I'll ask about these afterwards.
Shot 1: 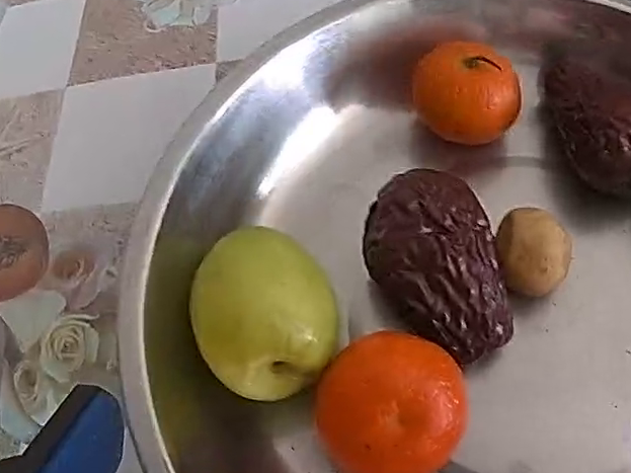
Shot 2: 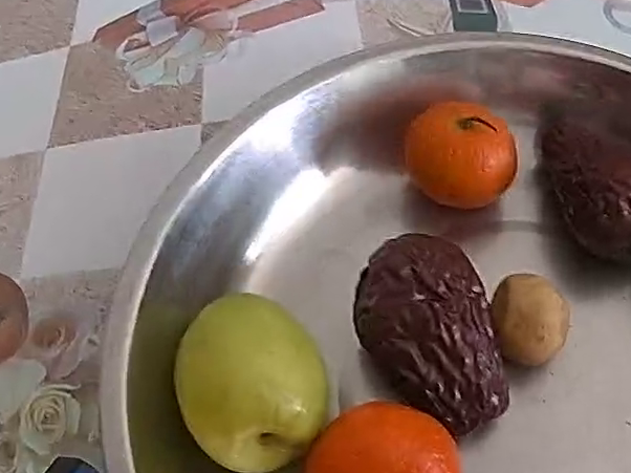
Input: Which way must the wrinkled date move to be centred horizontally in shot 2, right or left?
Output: left
